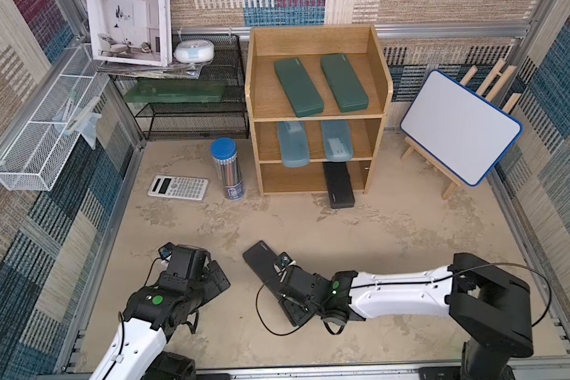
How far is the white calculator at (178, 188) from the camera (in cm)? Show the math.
True size ≈ 18.1 cm
Opposite edges: (149, 186), (208, 189)
Size in the image = √((208 − 149)² + (189 − 186)²) = 59 px
Focal length ≈ 360 px
Distance = focal length × true size / size in the image = 360 × 18.1 / 59 = 110.4 cm
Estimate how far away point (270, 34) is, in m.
0.932
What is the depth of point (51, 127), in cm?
77.5
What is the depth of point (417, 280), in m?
0.528
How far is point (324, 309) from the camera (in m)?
0.638
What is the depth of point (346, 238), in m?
0.992
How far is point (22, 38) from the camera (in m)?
0.749
